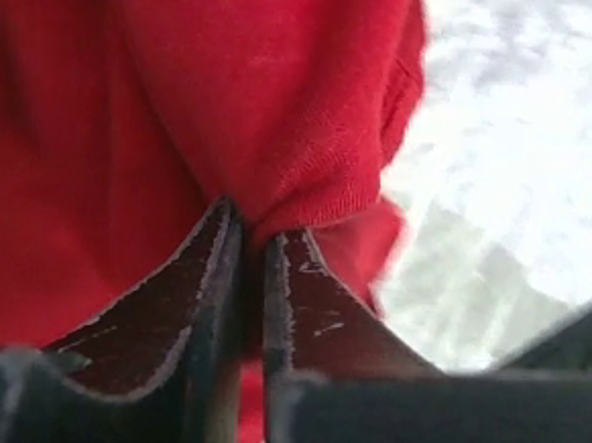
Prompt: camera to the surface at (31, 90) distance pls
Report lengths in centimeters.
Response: 20.1 cm

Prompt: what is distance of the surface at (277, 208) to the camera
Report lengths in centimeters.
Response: 14.0 cm

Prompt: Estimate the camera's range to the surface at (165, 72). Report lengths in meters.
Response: 0.163 m

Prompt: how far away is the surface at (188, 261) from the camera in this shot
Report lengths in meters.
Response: 0.111 m

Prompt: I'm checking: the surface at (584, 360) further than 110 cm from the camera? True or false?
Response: false

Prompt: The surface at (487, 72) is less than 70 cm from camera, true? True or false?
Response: true

